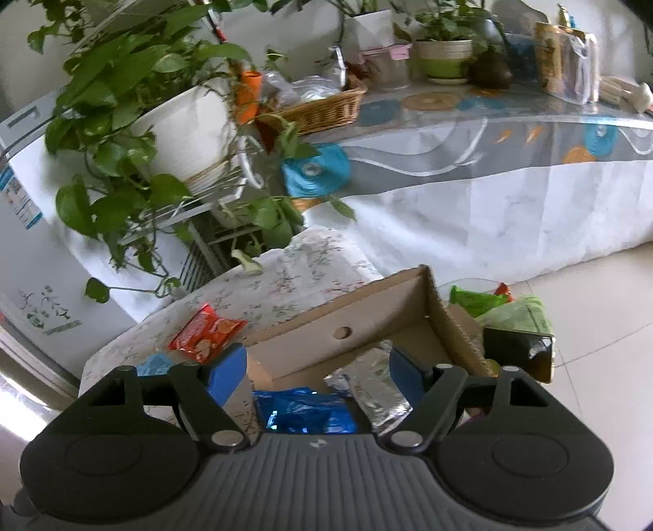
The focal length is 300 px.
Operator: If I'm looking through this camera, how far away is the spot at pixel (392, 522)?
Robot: About 3.4 centimeters from the camera.
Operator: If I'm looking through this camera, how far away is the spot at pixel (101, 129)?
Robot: About 25.3 centimeters from the camera.
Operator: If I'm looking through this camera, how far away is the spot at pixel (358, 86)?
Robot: About 44.2 centimeters from the camera.
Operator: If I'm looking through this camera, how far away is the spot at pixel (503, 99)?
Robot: About 40.3 centimeters from the camera.
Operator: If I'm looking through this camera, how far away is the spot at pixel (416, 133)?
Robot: About 39.1 centimeters from the camera.
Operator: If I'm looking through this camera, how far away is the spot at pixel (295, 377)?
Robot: About 31.1 centimeters from the camera.
